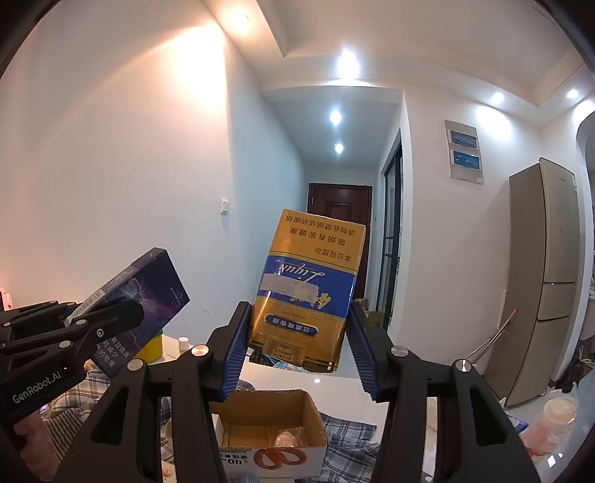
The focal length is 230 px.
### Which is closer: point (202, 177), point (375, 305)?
The nearer one is point (202, 177).

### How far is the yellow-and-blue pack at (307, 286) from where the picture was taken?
The camera is 0.11 meters from the yellow-and-blue pack at (307, 286).

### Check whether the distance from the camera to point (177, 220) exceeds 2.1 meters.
No

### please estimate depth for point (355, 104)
Depth: 1.81 meters.

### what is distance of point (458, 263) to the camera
1.34 meters, roughly.

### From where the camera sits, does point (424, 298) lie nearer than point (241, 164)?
Yes

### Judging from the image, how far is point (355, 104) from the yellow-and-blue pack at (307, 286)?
About 2.26 meters.

